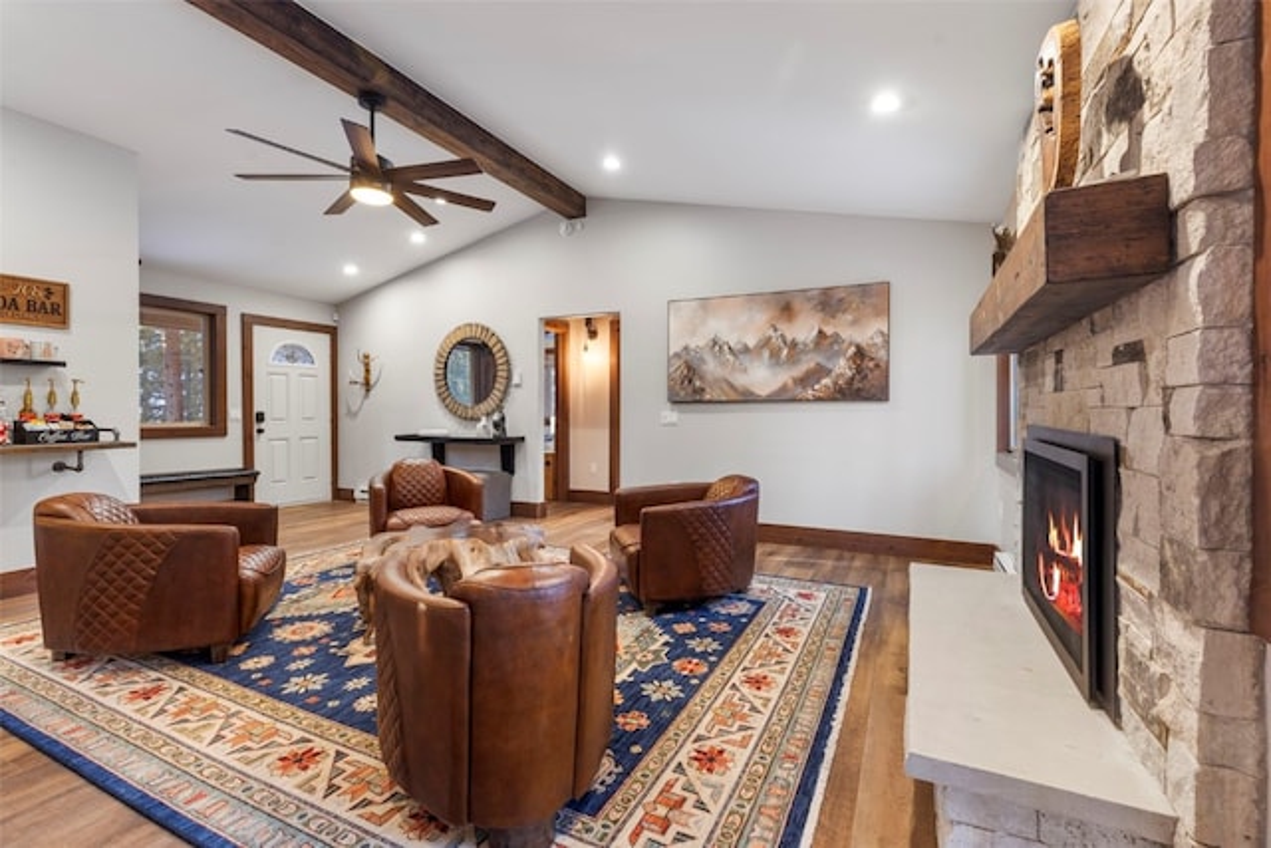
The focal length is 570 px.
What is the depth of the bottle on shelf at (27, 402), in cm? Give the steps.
Opposite edges: (26, 378), (33, 420)
Actual size: about 25.6 cm
Apparent size = sqrt((33 - 26)^2 + (420 - 378)^2) = 43 px
Distance from the camera = focal length * actual size / apparent size = 570 * 25.6 / 43 = 339.3 cm
